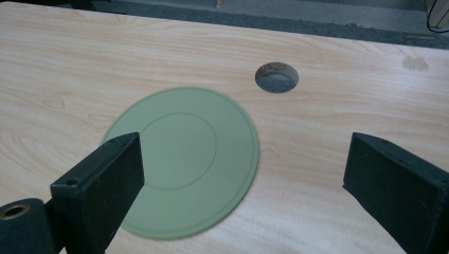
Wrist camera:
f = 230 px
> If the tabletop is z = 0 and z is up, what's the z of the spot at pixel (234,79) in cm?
0.0 centimetres.
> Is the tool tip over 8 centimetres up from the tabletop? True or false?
True.
